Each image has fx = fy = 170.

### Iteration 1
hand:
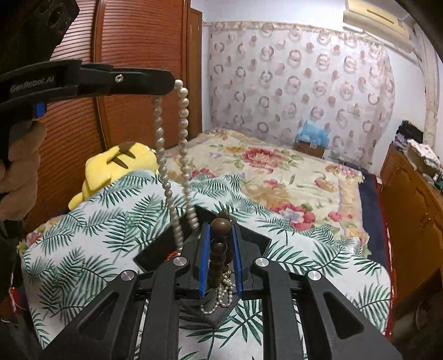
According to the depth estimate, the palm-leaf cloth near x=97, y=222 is 29.2 cm from the camera.

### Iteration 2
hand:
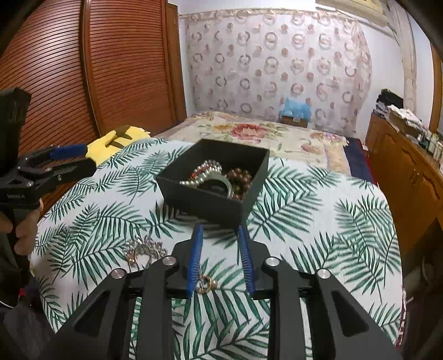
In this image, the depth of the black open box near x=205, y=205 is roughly 20.8 cm.
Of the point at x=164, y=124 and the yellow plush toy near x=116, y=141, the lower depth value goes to the yellow plush toy near x=116, y=141.
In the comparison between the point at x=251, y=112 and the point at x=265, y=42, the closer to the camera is the point at x=265, y=42.
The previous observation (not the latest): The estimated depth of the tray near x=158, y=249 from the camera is 21.2 cm.
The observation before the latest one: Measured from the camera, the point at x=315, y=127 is 163.9 cm away.

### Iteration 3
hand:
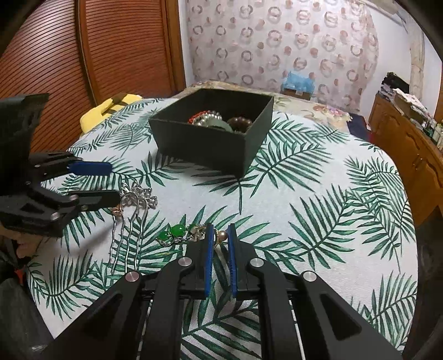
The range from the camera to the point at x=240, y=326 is 9.3 cm.
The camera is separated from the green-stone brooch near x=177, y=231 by 15.0 cm.
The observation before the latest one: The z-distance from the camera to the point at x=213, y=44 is 159.0 cm.
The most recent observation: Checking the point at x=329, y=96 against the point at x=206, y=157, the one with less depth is the point at x=206, y=157.
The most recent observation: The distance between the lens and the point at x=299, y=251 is 12.9 cm.
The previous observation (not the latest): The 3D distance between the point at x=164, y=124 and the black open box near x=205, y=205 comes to 129.9 cm.
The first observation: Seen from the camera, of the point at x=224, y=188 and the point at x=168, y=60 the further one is the point at x=168, y=60.
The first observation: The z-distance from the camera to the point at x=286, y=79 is 153.2 cm.
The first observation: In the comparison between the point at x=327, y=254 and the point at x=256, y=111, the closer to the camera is the point at x=327, y=254.
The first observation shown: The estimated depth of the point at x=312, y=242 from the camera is 25.2 cm.
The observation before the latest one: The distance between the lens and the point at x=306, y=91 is 158.4 cm.
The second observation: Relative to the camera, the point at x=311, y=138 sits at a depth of 108.6 cm.
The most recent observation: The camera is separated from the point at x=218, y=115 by 26.4 cm.
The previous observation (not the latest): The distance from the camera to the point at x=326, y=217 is 21.5 cm.
